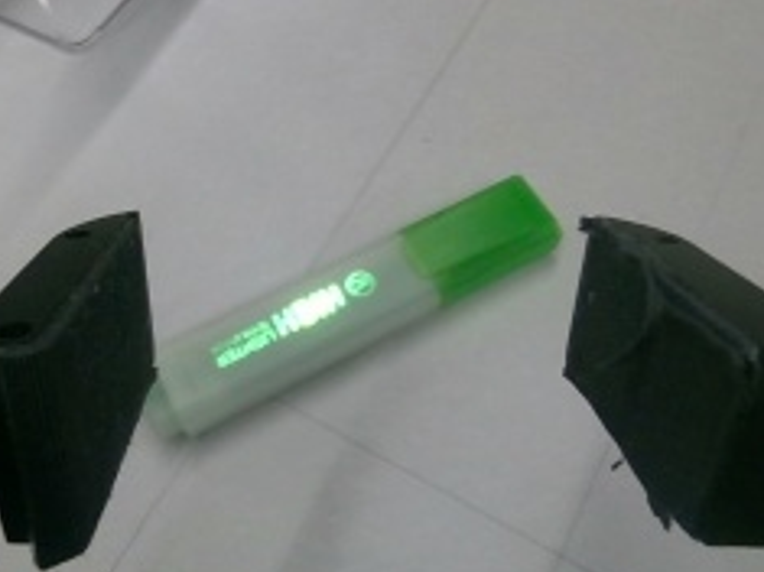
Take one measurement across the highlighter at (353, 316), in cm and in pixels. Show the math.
Actual size ≈ 2.3 cm
Endpoints: (329, 269), (367, 344)
Size in pixels = √((367 - 329)² + (344 - 269)²) = 84 px
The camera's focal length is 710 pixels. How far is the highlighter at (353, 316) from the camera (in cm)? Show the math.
Distance = focal length · actual size / size in pixels = 710 · 2.3 / 84 = 19.4 cm
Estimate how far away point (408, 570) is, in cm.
17.0
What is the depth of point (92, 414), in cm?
8.9
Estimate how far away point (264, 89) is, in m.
0.236
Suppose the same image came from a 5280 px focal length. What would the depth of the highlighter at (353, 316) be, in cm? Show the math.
Distance = focal length · actual size / size in pixels = 5280 · 2.3 / 84 = 144.6 cm
